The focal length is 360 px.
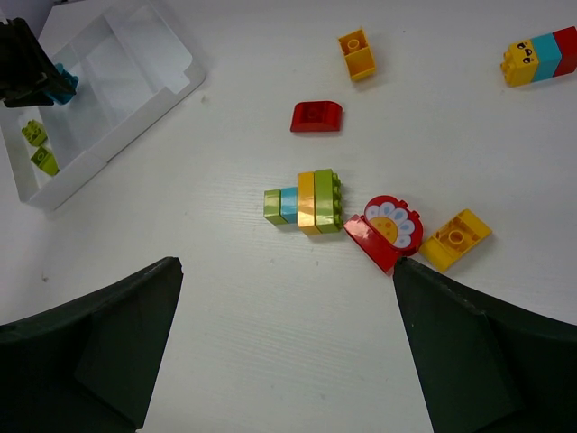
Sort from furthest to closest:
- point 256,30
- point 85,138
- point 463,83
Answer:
point 85,138 > point 256,30 > point 463,83

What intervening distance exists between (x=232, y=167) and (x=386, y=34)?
0.857 feet

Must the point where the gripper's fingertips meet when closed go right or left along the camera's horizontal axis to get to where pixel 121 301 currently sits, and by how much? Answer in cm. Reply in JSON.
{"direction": "left", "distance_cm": 4.6}

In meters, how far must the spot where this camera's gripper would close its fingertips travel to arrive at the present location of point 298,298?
0.244

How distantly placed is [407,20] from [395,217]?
0.903ft

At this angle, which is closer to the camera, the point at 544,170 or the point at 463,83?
the point at 544,170

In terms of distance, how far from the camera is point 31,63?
0.498 meters

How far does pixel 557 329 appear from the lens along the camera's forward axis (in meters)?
0.072

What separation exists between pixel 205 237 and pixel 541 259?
357 mm

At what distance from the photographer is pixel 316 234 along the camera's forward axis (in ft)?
1.303

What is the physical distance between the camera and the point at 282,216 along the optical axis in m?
0.390

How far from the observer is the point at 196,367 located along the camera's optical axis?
397 millimetres

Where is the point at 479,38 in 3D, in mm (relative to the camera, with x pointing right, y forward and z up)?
(224, 406, 204)

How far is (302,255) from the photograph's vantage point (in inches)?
15.60

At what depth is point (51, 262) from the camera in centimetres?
52.7

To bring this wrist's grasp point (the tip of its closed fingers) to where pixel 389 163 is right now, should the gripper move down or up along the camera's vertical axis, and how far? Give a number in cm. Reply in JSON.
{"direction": "up", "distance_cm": 7.8}

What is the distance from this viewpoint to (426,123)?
39.5 centimetres

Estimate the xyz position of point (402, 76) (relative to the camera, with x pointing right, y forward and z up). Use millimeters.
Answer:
(141, 425, 167)

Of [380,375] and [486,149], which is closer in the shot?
[380,375]

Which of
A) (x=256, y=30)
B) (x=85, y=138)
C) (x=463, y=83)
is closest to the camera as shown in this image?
(x=463, y=83)

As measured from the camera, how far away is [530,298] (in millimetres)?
312

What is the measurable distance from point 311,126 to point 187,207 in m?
0.193

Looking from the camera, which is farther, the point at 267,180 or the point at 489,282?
the point at 267,180

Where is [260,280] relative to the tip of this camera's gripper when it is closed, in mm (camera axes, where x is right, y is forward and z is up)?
(-29, 255, -54)

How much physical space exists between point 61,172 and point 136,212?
0.132 meters

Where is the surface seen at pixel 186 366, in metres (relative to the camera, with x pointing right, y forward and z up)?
(-0.113, 0.402, -0.172)

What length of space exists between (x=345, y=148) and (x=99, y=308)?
14.38 inches
